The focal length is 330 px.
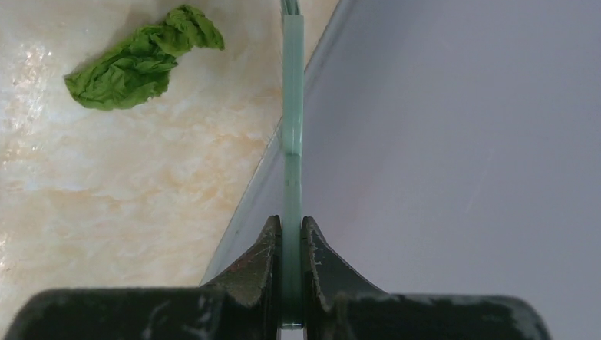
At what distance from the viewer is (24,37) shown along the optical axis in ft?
0.558

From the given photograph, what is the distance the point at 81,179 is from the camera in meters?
0.229

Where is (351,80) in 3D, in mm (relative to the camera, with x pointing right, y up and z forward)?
(52, 90, 333)

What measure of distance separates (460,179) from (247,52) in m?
0.198

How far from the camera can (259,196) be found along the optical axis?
363 millimetres

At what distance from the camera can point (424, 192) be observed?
287 mm

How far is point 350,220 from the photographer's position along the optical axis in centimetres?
32.9

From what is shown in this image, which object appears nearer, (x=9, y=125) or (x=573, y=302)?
(x=9, y=125)

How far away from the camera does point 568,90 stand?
228mm

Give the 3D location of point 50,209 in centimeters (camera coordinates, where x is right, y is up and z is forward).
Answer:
(-17.2, -2.7, 22.7)

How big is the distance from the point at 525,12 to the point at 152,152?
0.988ft

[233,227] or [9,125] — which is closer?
[9,125]

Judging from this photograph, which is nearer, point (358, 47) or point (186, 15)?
point (186, 15)

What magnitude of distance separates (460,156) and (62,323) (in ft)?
0.937

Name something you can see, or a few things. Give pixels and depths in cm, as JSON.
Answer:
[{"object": "green scrap", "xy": [136, 62], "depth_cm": 20.1}, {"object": "thin pale-green brush", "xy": [292, 127], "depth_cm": 14.5}]

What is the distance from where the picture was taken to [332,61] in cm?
32.0

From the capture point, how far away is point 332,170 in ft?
1.132

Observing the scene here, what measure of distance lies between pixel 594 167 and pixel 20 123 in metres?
0.358
